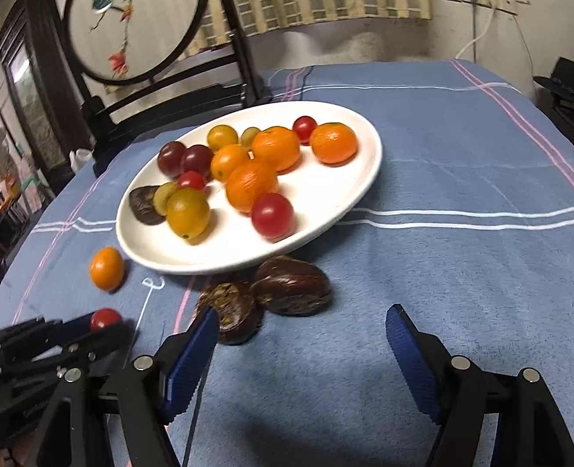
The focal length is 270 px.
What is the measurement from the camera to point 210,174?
27.0cm

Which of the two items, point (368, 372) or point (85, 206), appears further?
point (85, 206)

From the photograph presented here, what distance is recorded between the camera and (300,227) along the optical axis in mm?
197

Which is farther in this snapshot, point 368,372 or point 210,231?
point 210,231

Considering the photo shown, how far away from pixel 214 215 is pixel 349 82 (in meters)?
0.35

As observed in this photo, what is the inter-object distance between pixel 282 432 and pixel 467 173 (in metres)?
0.24

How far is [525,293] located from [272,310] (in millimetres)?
161

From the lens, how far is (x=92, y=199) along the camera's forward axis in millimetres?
358

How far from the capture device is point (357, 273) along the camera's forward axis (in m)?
0.17

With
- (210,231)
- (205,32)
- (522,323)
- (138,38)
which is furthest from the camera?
(205,32)

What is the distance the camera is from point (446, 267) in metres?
0.15

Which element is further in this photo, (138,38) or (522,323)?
(138,38)

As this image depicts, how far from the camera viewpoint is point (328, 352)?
13.7cm

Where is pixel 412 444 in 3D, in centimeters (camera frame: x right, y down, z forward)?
(5.8, 10.1, 8.9)

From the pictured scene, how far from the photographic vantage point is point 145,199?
0.23 metres

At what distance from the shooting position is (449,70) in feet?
1.30

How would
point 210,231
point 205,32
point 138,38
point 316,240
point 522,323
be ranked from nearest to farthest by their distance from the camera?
point 522,323 < point 316,240 < point 210,231 < point 138,38 < point 205,32

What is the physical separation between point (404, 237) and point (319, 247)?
0.06m

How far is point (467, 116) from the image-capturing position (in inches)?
10.52

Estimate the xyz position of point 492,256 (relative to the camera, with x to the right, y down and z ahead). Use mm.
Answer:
(139, 15, 143)

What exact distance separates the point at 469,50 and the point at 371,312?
3.621ft

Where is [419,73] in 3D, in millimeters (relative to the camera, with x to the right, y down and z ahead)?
(245, -305, 400)

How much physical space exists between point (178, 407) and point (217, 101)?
1.417 ft
